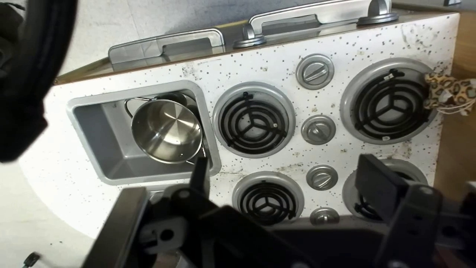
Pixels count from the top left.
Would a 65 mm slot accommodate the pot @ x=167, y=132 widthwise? no
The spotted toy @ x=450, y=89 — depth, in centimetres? 32.7 cm from the camera.
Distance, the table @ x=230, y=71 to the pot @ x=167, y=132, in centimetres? Around 17.8 cm, point to point.
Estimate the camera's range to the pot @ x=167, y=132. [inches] About 19.6 in.
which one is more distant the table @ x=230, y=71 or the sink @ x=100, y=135 It would be the sink.
